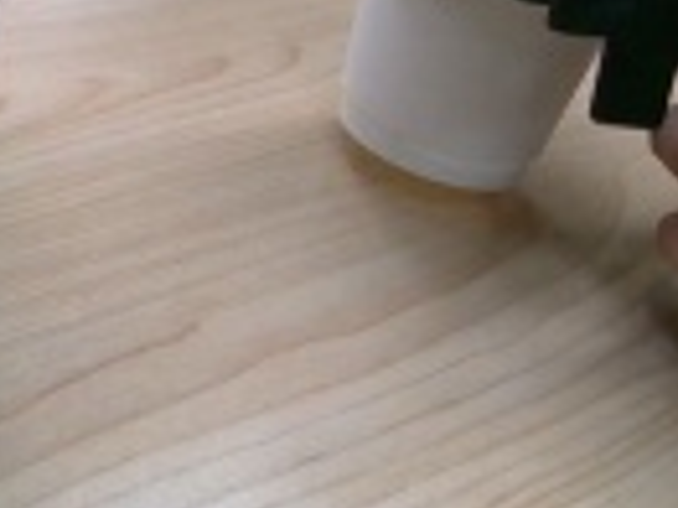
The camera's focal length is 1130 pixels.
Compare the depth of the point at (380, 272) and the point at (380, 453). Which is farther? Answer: The point at (380, 272)
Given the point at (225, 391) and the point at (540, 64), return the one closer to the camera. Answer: The point at (225, 391)
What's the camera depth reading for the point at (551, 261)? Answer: 33.6 centimeters
